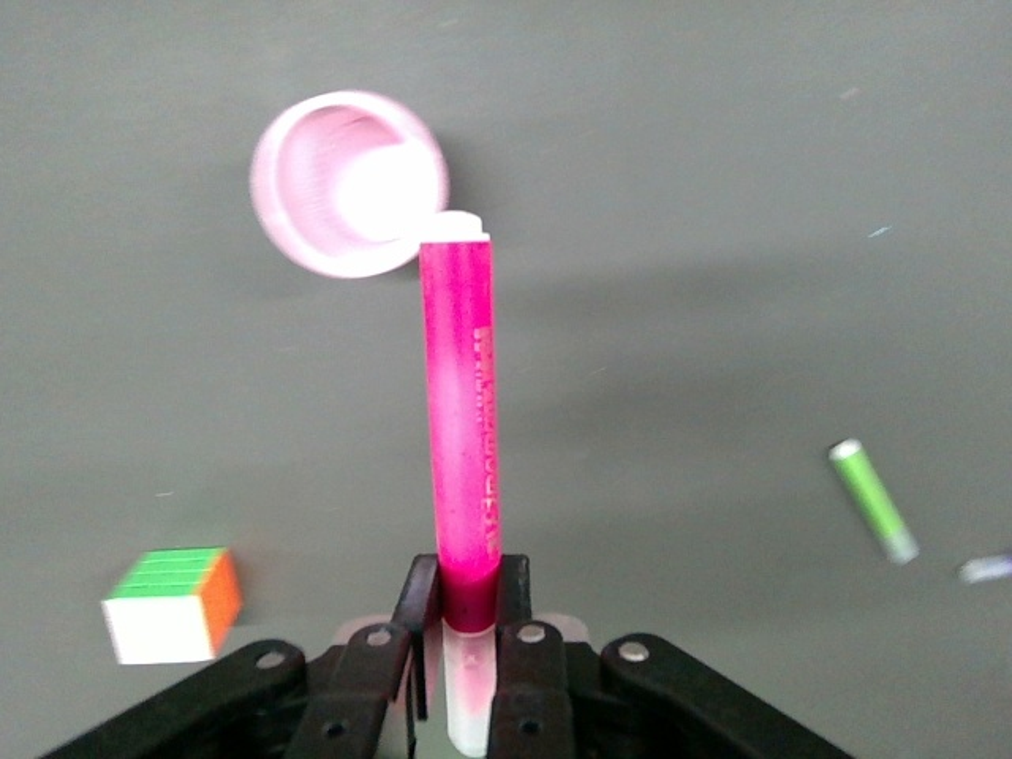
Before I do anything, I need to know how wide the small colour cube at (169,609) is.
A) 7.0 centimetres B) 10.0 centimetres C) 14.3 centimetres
B

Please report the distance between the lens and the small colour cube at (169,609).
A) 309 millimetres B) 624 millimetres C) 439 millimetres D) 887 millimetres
C

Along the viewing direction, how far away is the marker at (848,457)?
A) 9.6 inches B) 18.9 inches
B

